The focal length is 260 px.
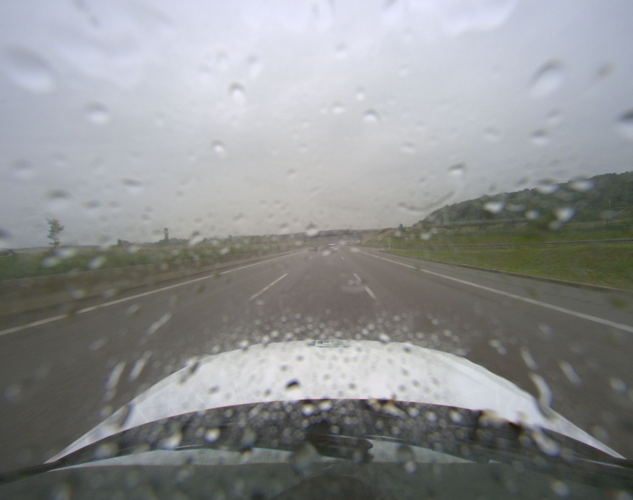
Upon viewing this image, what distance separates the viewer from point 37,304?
260 inches

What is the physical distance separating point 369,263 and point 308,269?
18.1 feet

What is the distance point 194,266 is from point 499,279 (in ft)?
47.0

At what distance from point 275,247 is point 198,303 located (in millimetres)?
29789

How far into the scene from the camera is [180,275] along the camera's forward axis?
495 inches

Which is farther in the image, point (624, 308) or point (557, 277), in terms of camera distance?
point (557, 277)

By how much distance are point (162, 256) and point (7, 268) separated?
533 centimetres

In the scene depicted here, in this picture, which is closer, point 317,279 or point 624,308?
point 624,308

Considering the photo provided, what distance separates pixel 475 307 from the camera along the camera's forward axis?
19.0ft

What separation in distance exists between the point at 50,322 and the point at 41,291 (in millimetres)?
2012

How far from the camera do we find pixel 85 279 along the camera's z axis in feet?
26.1

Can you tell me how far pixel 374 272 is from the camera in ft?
44.2

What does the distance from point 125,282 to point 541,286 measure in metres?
14.2

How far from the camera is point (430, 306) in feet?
19.9

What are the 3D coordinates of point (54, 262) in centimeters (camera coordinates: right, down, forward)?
(-757, 35, 775)

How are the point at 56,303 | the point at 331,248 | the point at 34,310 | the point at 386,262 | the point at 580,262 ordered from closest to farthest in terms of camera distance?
the point at 34,310 < the point at 56,303 < the point at 580,262 < the point at 386,262 < the point at 331,248

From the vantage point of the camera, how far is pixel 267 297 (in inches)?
295

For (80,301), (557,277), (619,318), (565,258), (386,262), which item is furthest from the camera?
(386,262)

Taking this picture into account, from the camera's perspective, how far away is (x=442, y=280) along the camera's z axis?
10.1 m

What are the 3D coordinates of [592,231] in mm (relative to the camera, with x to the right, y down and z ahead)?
(26814, -1745, 23978)

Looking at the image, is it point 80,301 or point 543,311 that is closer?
point 543,311

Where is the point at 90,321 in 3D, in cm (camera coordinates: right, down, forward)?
(-453, 141, 538)

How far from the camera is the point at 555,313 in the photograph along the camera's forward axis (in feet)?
17.2
